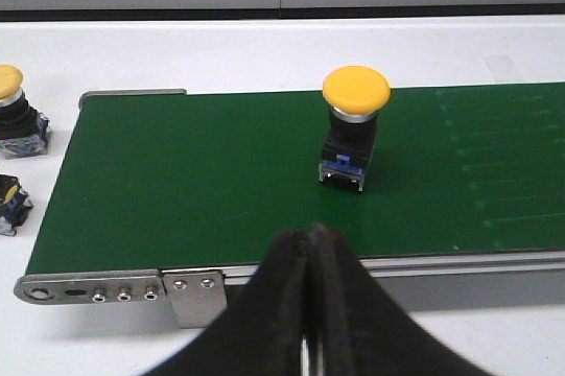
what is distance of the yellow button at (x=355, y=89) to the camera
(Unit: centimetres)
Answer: 28.5 cm from the camera.
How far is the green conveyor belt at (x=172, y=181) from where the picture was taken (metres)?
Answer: It's about 0.336 m away.
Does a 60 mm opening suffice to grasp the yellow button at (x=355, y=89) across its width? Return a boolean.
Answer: true
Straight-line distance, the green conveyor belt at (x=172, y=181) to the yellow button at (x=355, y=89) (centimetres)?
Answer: Best guess: 13.7 cm.
